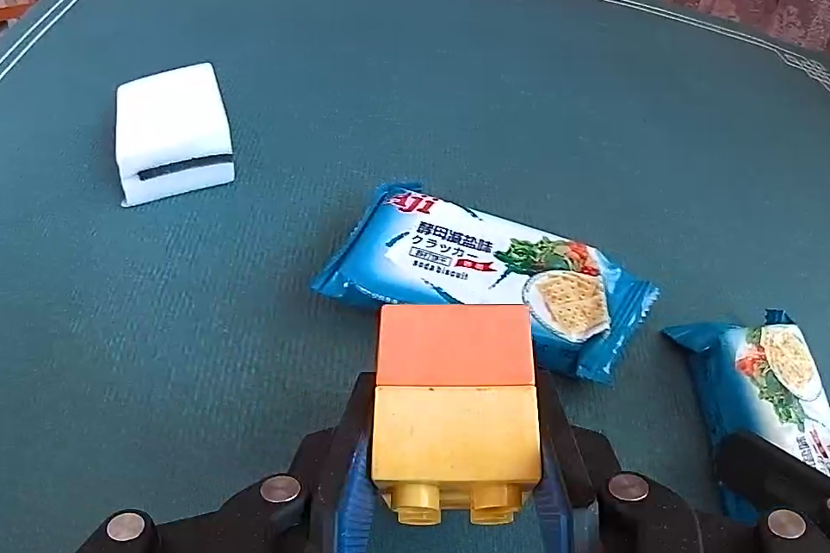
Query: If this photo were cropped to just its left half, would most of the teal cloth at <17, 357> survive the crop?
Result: Yes
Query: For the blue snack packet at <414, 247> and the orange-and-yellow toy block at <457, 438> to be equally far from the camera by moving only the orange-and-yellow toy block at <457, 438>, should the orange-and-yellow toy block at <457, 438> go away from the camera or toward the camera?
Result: Away from the camera
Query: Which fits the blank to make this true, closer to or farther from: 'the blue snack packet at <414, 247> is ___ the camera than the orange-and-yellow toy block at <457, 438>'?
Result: Farther from
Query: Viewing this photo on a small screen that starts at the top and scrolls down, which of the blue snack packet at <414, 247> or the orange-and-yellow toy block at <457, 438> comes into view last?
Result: The orange-and-yellow toy block
